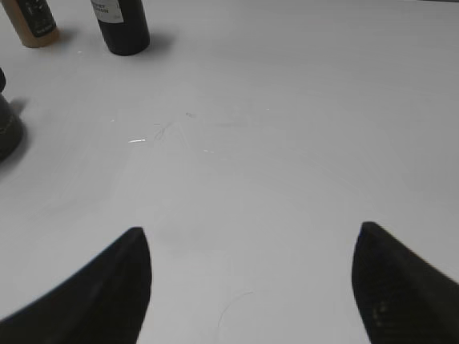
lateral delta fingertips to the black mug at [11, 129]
24.5 cm to the left
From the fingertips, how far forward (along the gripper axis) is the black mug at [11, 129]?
29.8 cm
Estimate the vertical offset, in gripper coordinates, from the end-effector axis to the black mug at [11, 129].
5.7 cm down
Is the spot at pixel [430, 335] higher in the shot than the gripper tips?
no
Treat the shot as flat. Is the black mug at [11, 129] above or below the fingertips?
above
